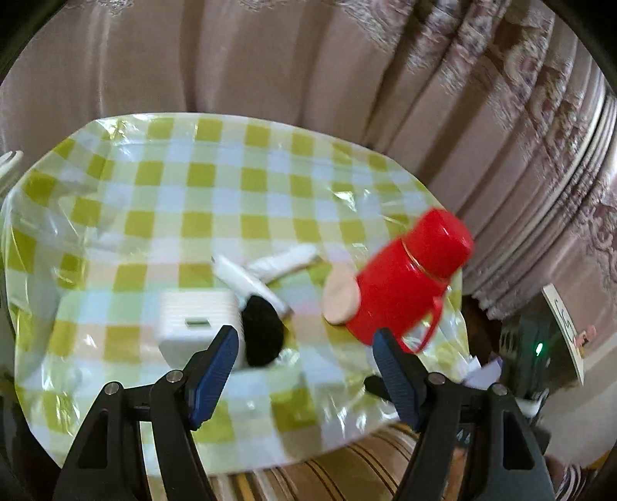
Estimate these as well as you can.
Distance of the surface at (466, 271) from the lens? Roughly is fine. ~1103 mm.
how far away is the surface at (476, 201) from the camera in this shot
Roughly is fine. ~745 mm.
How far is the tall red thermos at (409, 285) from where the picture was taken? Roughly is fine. ~286 mm.
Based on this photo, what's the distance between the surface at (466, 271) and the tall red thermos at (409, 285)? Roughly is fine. ~1118 mm.
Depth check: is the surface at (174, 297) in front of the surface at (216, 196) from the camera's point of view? Yes.
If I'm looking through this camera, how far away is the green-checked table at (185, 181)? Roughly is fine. ~412 mm.
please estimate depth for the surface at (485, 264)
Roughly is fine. ~1109 mm.
